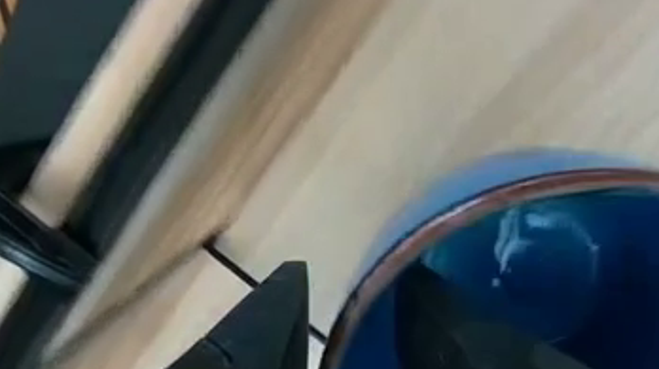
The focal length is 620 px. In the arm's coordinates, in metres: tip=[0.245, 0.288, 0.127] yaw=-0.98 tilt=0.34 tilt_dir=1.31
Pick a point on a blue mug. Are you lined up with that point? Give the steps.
Blue mug: pixel (629, 262)
Spot straight below the gripper: (400, 218)
Offset right in the image: about 0.056 m
Offset up in the image: about -0.001 m
Image right, in the arm's axes = (cos(yaw), sin(yaw)) = (cos(-0.98), sin(-0.98)) = (0.557, -0.830)
Image up, in the arm's axes = (-sin(yaw), cos(yaw)) = (0.830, 0.557)
Move = offset right * image right + offset up * image up = 0.056 * (0.557, -0.830) + (-0.001) * (0.830, 0.557) = (0.030, -0.047) m
Target = tip + move = (0.245, 0.288) + (0.030, -0.047) = (0.275, 0.241) m
Length of the move = sqrt(0.030^2 + (-0.047)^2) = 0.056 m
Lined up (within 0.02 m)? 0.056 >= 0.02, so no
